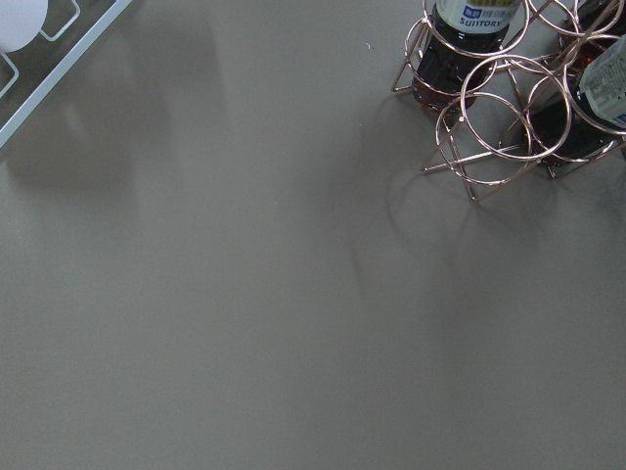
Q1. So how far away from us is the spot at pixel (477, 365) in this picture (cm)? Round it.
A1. about 41 centimetres

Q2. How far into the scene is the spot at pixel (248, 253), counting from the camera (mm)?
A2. about 423 millimetres

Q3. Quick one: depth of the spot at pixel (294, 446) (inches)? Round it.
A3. about 15 inches

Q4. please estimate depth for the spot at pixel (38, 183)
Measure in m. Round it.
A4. about 0.43 metres

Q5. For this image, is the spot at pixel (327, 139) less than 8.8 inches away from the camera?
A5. no

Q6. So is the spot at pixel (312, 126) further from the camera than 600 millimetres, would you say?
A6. no

